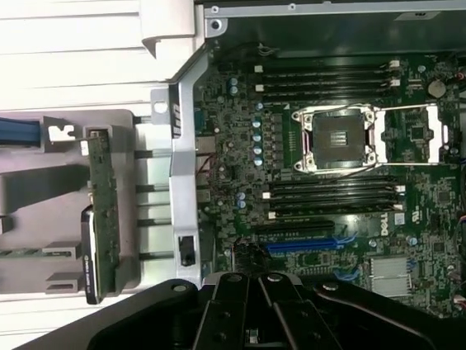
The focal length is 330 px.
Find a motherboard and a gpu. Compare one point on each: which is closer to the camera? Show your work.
Motherboard: pixel (334, 168), depth: about 36.2 cm
Gpu: pixel (100, 219), depth: about 30.3 cm
Compare the depths: 30.3 < 36.2
Closer to the camera: gpu
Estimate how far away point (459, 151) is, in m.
0.37
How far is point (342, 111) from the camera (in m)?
0.36
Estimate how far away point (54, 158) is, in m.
0.37
